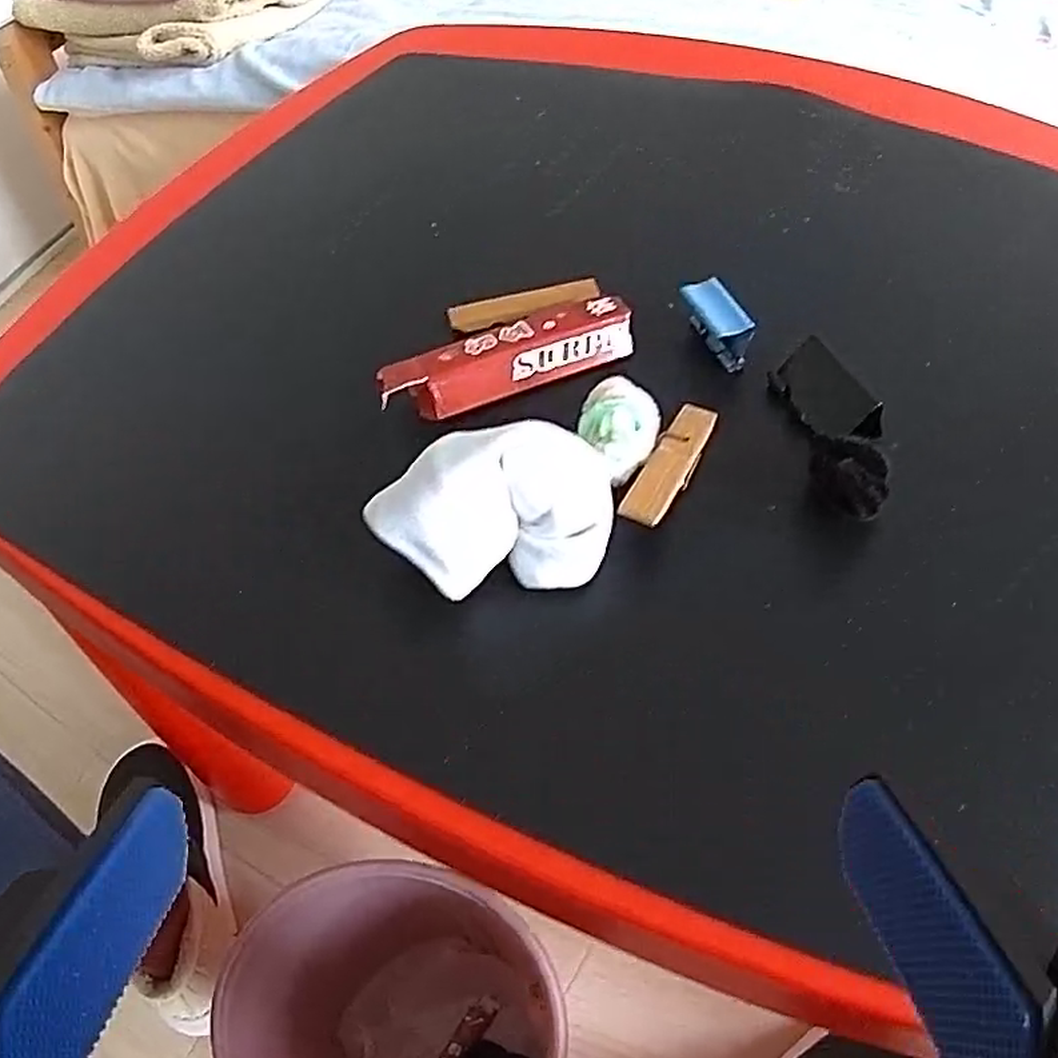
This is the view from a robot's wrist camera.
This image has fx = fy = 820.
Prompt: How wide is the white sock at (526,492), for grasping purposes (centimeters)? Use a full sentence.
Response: The width across the white sock at (526,492) works out to 3.9 centimeters.

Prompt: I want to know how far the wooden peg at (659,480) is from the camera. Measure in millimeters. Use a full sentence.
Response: From where the picture was taken, the wooden peg at (659,480) is about 244 millimeters away.

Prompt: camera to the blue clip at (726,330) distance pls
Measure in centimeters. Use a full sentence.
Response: The camera is separated from the blue clip at (726,330) by 27.1 centimeters.

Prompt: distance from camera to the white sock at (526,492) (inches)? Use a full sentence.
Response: In this image, the depth of the white sock at (526,492) is roughly 8.7 inches.

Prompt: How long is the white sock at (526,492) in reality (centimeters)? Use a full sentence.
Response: At its longest, the white sock at (526,492) measures roughly 6.8 centimeters.

